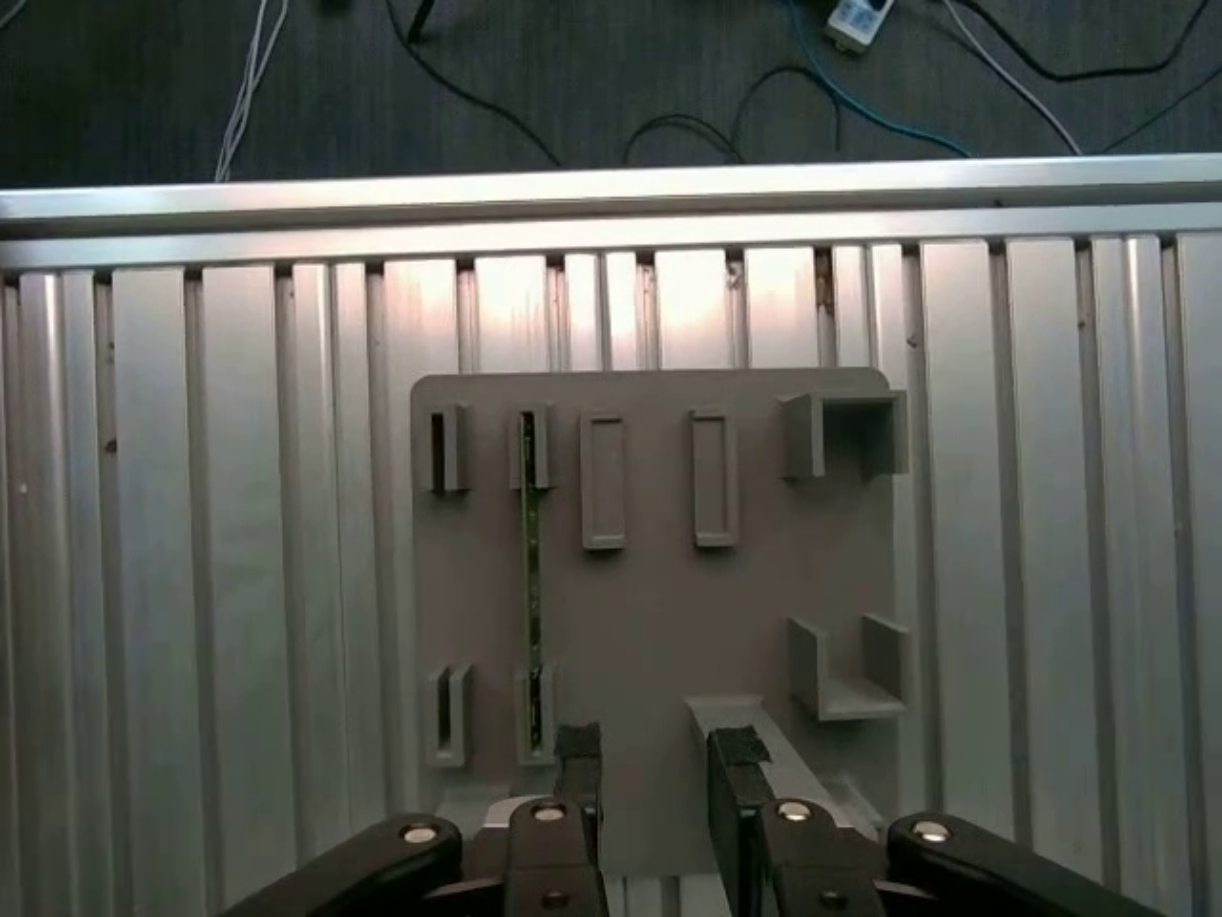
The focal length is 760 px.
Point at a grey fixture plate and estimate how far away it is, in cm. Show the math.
Position in the image: (715, 505)
Edge pixels: (657, 373), (666, 874)
Apparent span = sqrt((666 - 657)^2 + (874 - 373)^2) = 501 px
Physical span: about 21.6 cm
Distance = focal length * physical span / apparent span = 760 * 21.6 / 501 = 32.8 cm
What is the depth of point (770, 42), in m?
1.17
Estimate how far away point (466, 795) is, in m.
0.32
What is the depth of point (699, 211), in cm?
33.9
